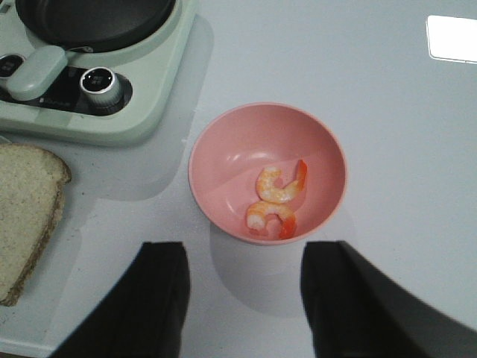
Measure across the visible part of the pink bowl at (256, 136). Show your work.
True size ≈ 13.4 cm
Edges: (188, 173), (346, 173)
Size in the image = 346 - 188 = 158 px
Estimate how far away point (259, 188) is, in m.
0.35
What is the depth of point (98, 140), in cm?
35.3
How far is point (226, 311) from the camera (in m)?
0.31
